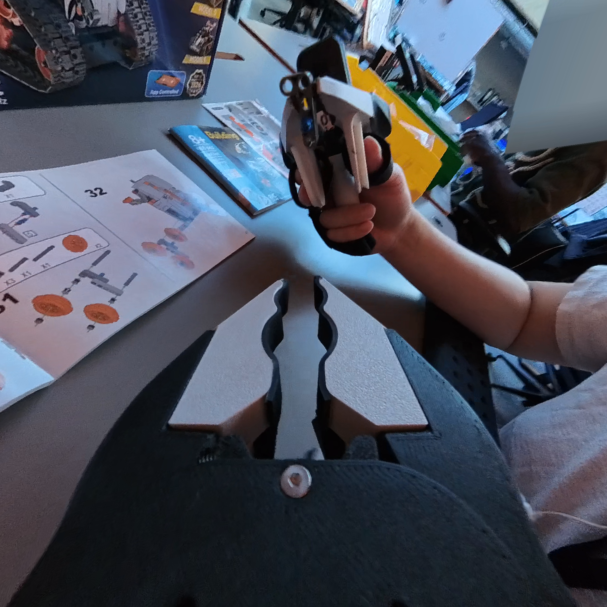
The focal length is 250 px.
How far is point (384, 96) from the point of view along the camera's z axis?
550 millimetres

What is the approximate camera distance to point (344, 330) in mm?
94

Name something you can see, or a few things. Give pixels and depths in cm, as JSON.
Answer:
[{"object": "grey table", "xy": [295, 229], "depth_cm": 29.9}, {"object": "toy box", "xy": [98, 49], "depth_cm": 20.6}, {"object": "blue booklet", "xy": [229, 164], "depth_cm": 28.8}, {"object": "beam", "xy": [297, 82], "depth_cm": 12.1}, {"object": "open instruction booklet", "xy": [115, 246], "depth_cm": 17.5}]

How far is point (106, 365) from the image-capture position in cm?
14.3

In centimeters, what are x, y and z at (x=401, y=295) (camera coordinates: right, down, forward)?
(13.4, -1.1, 34.9)

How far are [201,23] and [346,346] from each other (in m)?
0.367

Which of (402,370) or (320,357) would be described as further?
(320,357)

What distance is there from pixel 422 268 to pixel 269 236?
18.3 cm

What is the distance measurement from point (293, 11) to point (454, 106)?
240.8 centimetres

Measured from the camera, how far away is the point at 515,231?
89.0 centimetres

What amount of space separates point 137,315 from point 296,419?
0.127m

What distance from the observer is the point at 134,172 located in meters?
0.218

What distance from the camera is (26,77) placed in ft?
0.599

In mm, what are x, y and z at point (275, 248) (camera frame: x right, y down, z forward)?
(-29, -57, 264)

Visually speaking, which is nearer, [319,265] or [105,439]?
[105,439]

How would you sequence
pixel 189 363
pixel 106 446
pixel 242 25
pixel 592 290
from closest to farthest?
1. pixel 106 446
2. pixel 189 363
3. pixel 592 290
4. pixel 242 25

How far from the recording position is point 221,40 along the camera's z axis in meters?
0.478

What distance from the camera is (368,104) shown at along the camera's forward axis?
0.161m
